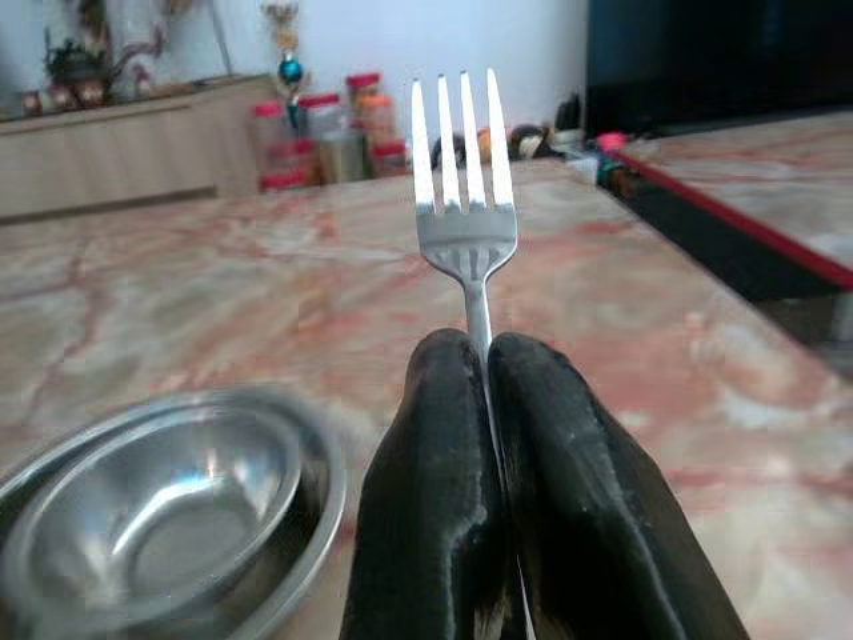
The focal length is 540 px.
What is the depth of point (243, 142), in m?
0.896
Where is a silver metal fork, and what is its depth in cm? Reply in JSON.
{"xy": [469, 243], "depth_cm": 12.2}
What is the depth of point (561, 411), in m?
0.067
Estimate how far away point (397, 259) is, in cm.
48.4
